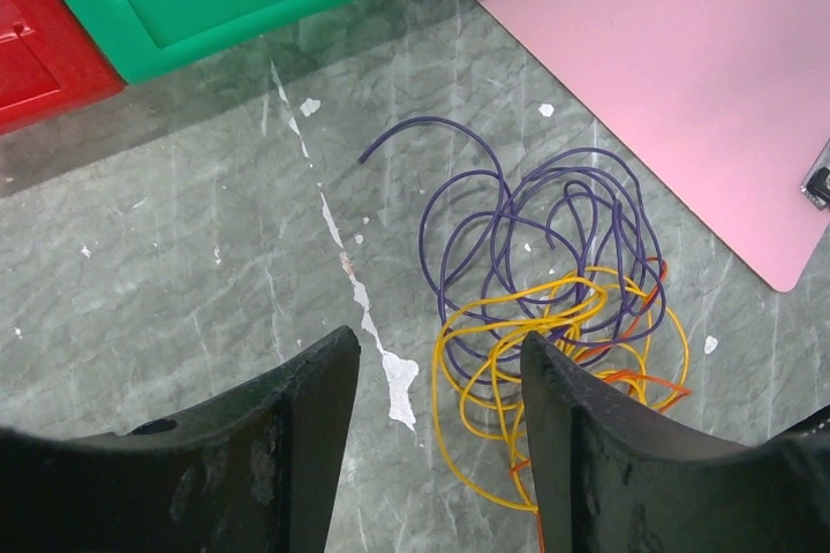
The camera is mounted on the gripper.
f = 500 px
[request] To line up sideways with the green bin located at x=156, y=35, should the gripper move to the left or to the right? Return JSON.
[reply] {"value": "left"}
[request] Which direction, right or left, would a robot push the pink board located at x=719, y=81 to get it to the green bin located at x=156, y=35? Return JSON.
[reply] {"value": "left"}
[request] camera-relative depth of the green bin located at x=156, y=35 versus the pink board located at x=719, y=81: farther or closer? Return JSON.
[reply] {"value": "closer"}
